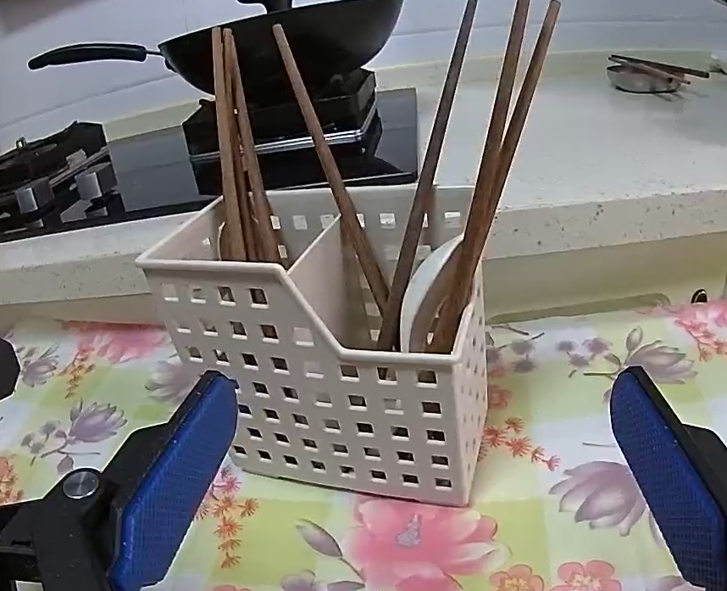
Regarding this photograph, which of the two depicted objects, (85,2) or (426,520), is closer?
(426,520)

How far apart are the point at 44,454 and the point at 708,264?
1.841 ft

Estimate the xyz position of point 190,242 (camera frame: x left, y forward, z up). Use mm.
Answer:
(91, 263, 26)

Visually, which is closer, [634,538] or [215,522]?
[634,538]

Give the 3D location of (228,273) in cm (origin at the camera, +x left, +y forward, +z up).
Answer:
(5.7, 21.4, 0.8)

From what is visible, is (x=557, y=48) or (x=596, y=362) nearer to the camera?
(x=596, y=362)

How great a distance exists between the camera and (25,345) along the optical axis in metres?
0.482

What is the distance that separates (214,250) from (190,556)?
17.1cm

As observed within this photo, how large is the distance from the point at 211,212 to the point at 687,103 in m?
0.594

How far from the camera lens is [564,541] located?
0.224m

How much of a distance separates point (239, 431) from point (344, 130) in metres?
0.376

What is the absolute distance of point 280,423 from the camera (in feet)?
0.855

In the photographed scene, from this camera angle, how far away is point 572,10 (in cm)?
76.5

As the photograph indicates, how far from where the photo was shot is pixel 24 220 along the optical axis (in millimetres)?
521

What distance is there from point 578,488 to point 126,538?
0.240 m

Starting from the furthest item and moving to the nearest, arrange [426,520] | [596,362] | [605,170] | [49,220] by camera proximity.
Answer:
[49,220], [605,170], [596,362], [426,520]

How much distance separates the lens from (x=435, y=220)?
0.254m

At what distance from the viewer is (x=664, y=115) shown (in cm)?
50.5

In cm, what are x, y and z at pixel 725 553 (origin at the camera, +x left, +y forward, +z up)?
(-5.5, 6.1, -4.3)

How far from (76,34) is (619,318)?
3.533 ft

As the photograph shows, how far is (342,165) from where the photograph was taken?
47.2 centimetres

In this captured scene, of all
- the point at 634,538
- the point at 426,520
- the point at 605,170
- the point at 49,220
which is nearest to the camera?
the point at 634,538

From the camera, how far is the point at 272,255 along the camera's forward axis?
285mm
